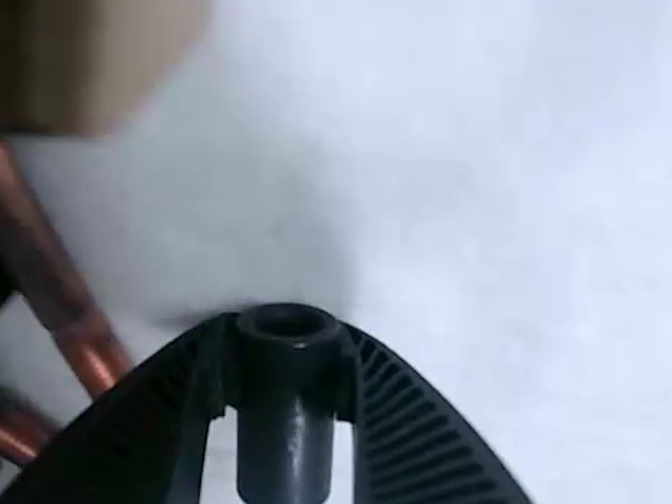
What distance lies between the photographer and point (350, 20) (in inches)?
3.60

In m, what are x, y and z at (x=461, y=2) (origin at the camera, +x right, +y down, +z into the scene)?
(0.017, -0.034, 0.090)

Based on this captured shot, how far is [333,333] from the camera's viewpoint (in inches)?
4.50

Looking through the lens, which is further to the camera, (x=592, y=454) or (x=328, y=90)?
(x=592, y=454)

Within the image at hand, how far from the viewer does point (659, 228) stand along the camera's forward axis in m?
0.11

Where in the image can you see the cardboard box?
(19, 19)

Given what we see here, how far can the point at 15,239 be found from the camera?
102mm

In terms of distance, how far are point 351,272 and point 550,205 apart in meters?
0.03

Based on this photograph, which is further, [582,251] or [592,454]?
[592,454]

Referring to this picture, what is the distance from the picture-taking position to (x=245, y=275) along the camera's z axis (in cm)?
11.3

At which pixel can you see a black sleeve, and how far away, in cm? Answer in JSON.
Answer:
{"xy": [284, 408], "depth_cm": 11.5}

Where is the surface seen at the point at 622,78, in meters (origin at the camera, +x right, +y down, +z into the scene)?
(0.041, -0.025, 0.095)

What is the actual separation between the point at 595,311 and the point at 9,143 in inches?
4.04

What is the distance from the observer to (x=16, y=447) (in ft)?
0.42

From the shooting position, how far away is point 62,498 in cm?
8.1

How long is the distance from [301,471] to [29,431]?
0.183ft

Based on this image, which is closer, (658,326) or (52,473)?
(52,473)

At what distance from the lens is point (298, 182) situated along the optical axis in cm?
10.4

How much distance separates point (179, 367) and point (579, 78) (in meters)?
0.08
